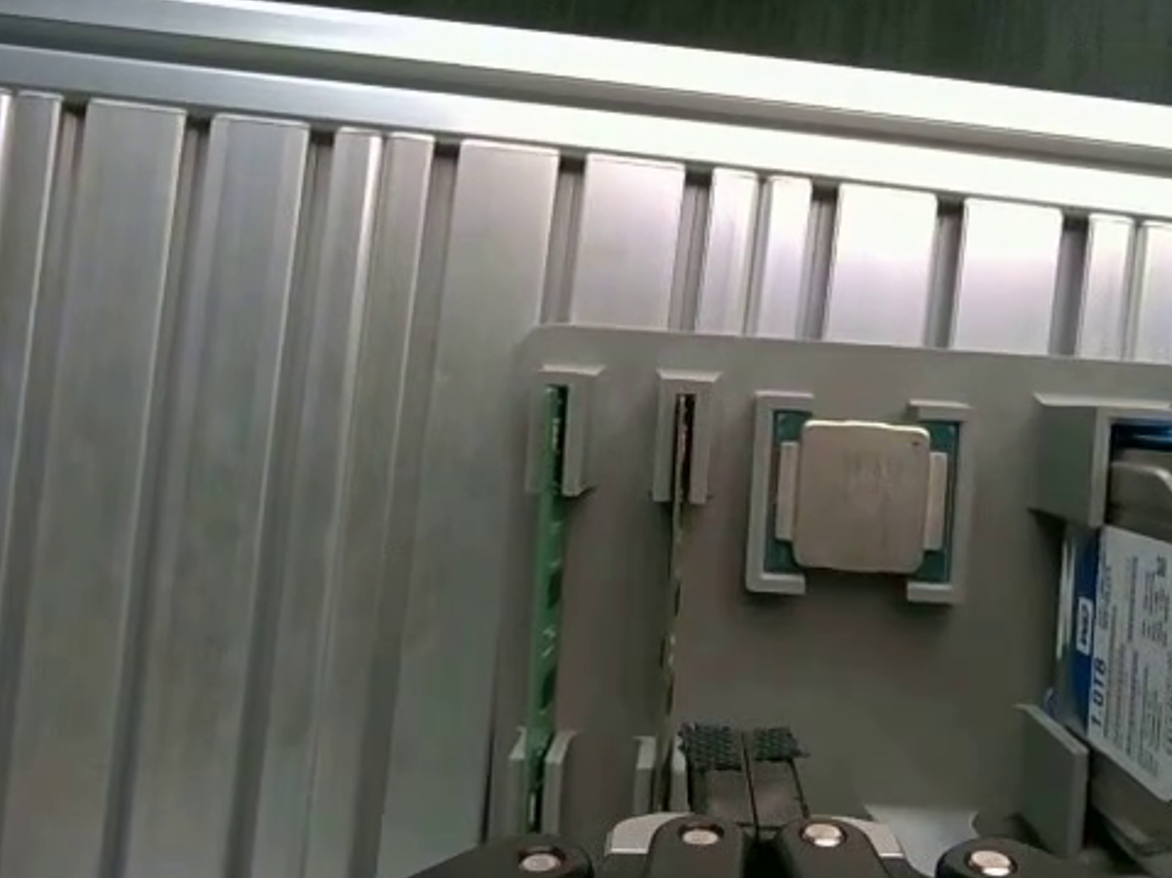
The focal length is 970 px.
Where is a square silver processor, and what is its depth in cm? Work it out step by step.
Pixel: (860, 505)
Edge pixels: (856, 570), (866, 423)
Apparent size = √((866 − 856)² + (570 − 423)²) = 147 px
Actual size ≈ 4.3 cm
Depth = focal length × actual size / apparent size = 970 × 4.3 / 147 = 28.4 cm
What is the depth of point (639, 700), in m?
0.29
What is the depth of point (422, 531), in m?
0.30
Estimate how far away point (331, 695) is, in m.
0.30
